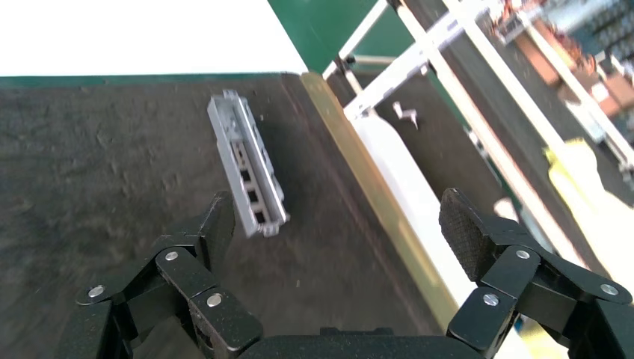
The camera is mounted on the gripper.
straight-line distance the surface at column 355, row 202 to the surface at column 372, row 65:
100.0 centimeters
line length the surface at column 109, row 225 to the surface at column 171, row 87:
13.7 centimeters
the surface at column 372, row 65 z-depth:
121.8 centimeters
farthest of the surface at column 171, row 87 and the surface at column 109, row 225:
the surface at column 171, row 87
